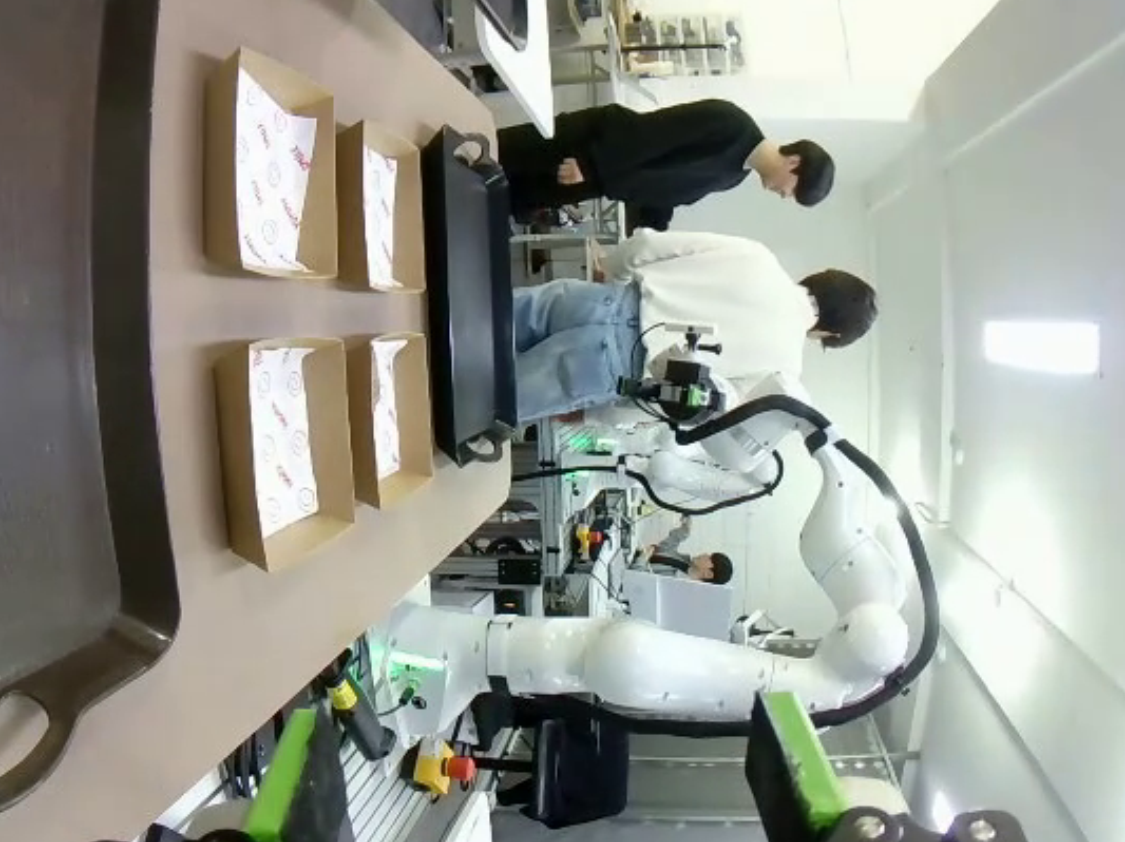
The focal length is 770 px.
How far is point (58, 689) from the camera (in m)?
0.293
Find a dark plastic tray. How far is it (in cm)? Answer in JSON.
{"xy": [17, 562], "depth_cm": 28.4}
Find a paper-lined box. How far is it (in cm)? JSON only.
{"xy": [279, 387], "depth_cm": 52.1}
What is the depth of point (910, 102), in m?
3.847
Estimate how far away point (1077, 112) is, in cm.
234.2
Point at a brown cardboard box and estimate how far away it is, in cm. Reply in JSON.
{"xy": [290, 87], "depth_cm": 48.2}
